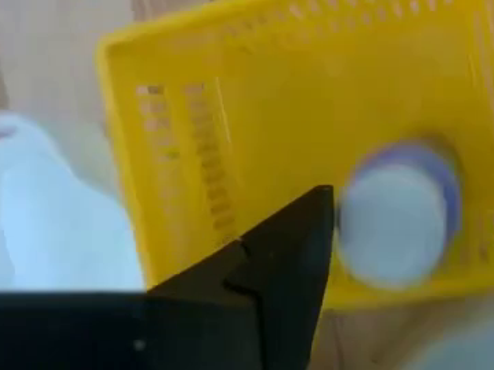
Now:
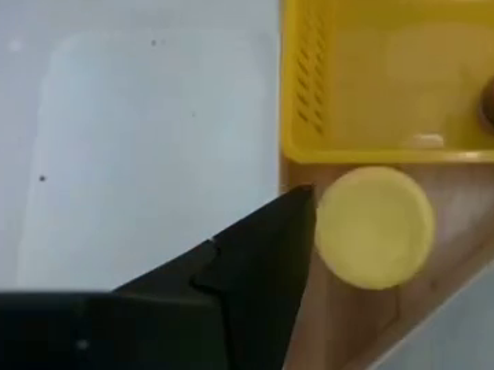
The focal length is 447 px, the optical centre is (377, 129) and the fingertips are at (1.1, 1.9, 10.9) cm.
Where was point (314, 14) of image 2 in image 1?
[179, 122]
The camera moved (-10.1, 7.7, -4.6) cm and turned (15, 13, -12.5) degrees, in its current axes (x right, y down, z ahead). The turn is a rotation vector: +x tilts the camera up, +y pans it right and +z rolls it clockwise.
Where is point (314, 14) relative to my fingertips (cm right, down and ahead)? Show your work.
Match in image 1: (179, 122)
Lens distortion: small
Without the rotation = (179, 122) rotated by (-15, -13, 12.5) degrees = (30, 185)
Shift in x = 30 - 314 = -284 px
Pixels from centre = 30 - 377 = -347 px
Depth = (focal length * move right - pixels from centre * move ahead) / shift = (447 * (-10.1) - (-347) * (-4.6)) / (-284) = (-4514.7 - 1596.2) / (-284) = -6110.9 / (-284) = 21.5 cm
Right of the camera = (x - centre x) * depth / focal length = (314 - 377) * 21.5 / 447 = -3.0 cm
Down from the camera = (y - centre y) * depth / focal length = (14 - 129) * 21.5 / 447 = -5.5 cm
Offset = (right, down, depth) - fingertips = (-3.0, -5.5, 21.5) - (1.1, 1.9, 10.9) = (-4.1, -7.4, 10.6) cm
Between the fingers? no
